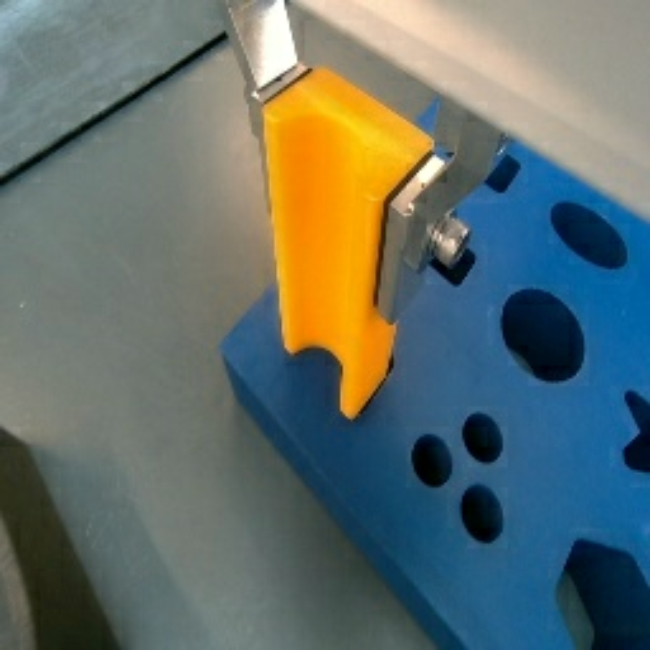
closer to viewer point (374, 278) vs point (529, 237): Point (374, 278).
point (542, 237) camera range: 23.4 centimetres.
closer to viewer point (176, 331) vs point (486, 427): Point (486, 427).
